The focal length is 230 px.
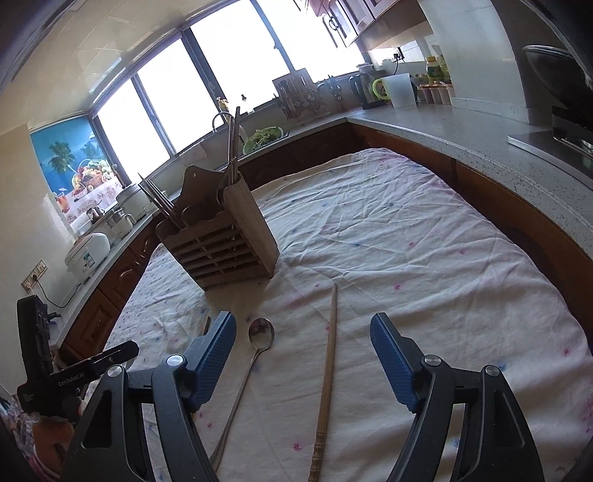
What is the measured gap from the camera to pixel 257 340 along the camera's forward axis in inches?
8.95

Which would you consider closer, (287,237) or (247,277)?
(247,277)

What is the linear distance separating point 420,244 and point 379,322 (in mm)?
185

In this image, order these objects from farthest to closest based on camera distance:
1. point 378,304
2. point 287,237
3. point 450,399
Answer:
point 287,237 > point 378,304 > point 450,399

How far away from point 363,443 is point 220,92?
2.169 metres

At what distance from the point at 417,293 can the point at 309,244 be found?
18.1 centimetres

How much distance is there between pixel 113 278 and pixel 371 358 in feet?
4.330

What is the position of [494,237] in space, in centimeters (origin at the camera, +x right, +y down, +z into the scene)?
(22.4, -1.9, 19.4)

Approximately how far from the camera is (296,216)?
437 millimetres

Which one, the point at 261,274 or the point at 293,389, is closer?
the point at 293,389

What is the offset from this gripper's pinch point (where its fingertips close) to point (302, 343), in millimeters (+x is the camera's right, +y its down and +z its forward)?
(0, 52, 87)

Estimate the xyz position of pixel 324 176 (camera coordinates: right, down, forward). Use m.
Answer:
(0.056, -0.188, 0.529)

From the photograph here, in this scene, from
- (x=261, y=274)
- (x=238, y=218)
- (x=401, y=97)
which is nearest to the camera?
(x=238, y=218)

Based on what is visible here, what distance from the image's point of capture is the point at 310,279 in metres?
0.284

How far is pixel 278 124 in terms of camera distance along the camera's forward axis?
5.012 ft

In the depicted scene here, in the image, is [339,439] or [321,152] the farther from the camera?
[321,152]

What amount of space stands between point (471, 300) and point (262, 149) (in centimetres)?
124.1

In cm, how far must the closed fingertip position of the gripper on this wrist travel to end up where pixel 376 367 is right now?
9.1

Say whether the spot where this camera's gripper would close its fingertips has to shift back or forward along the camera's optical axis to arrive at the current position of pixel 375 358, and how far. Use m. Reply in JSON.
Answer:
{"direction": "forward", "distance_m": 0.043}

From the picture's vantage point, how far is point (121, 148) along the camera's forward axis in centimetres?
164.7

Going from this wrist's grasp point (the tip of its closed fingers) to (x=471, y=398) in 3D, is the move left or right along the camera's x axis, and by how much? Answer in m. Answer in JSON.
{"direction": "right", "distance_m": 0.062}

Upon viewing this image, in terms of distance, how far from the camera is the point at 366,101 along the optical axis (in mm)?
1052

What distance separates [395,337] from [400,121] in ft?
2.309

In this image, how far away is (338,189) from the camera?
1.491ft

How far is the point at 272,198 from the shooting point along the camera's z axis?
550 millimetres

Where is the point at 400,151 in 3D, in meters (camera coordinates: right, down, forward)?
(0.296, -0.309, 0.586)

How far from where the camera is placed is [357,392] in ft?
0.510
